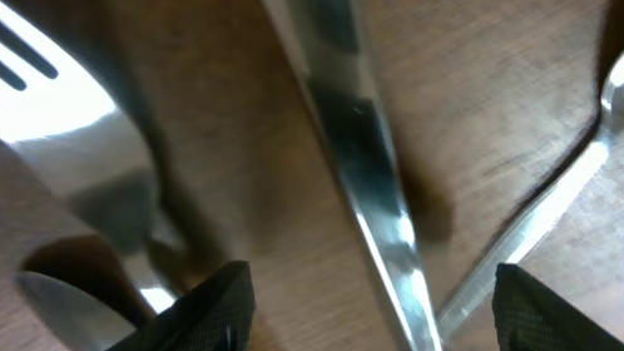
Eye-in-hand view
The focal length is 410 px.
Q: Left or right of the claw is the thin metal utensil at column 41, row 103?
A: Hmm, left.
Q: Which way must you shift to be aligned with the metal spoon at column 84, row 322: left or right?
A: I'd say left.
